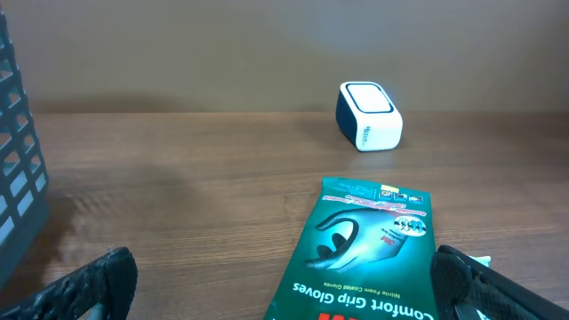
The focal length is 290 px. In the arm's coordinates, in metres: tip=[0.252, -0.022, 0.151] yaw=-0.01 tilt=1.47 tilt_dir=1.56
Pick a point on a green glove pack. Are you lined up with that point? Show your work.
Green glove pack: pixel (356, 278)
Where the gripper would land if lowered vertically: below the image
Gap right in the image ≈ 0.074 m
Gap up in the image ≈ 0.100 m
Image right, in the arm's axes = (cos(yaw), sin(yaw)) = (cos(-0.01), sin(-0.01)) = (1.000, -0.010)
Image up, in the arm's axes = (-sin(yaw), cos(yaw)) = (0.010, 1.000)
Move = gap right × image right + gap up × image up = 0.074 × (1.000, -0.010) + 0.100 × (0.010, 1.000) = (0.075, 0.099) m
Goal = tip + move = (0.252, -0.022) + (0.075, 0.099) = (0.327, 0.077) m
Length of the move = √(0.075² + 0.099²) = 0.124 m
Lined up (within 0.02 m)? 0.124 ≥ 0.02, so no
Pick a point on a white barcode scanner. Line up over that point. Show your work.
White barcode scanner: pixel (368, 116)
Where the gripper would land if lowered vertically: below the image
Gap right in the image ≈ 0.143 m
Gap up in the image ≈ 0.385 m
Image right, in the arm's axes = (cos(yaw), sin(yaw)) = (cos(-0.01), sin(-0.01)) = (1.000, -0.010)
Image up, in the arm's axes = (-sin(yaw), cos(yaw)) = (0.010, 1.000)
Move = gap right × image right + gap up × image up = 0.143 × (1.000, -0.010) + 0.385 × (0.010, 1.000) = (0.147, 0.384) m
Goal = tip + move = (0.252, -0.022) + (0.147, 0.384) = (0.399, 0.362) m
Length of the move = √(0.147² + 0.384²) = 0.411 m
Already lined up (within 0.02 m)? 0.411 ≥ 0.02, so no
